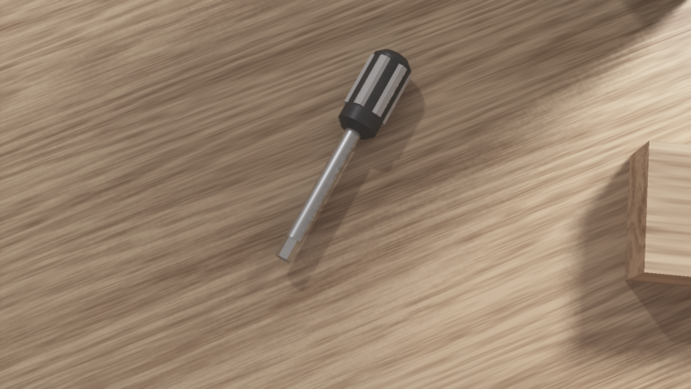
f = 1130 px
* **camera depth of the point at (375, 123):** 50.0 cm
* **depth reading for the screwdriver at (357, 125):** 49.8 cm
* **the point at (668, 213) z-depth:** 48.4 cm
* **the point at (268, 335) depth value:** 49.7 cm
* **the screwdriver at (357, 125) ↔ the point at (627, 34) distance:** 13.9 cm
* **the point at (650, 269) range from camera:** 47.9 cm
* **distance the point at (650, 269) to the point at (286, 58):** 18.9 cm
